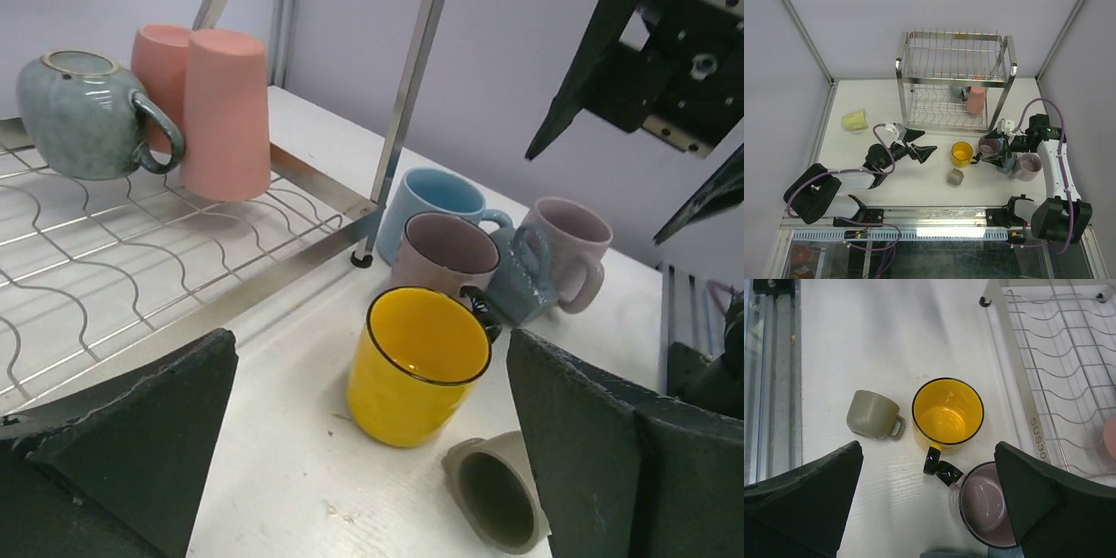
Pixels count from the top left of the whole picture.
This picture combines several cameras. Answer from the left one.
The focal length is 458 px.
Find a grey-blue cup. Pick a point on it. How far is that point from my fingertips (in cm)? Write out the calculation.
Where the fingertips would meet: at (372, 338), depth: about 14.9 cm
Grey-blue cup: at (76, 99), depth: about 34.7 cm
Forward = object depth - fingertip depth = 34.7 - 14.9 = 19.8 cm
Right of the fingertips: about -22.8 cm
Down from the fingertips: about -16.0 cm
Total distance = sqrt(forward^2 + right^2 + down^2) = sqrt(19.8^2 + (-22.8)^2 + (-16.0)^2) = 34.2 cm
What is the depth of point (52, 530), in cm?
6.7
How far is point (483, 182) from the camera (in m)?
0.747
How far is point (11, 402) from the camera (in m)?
0.287
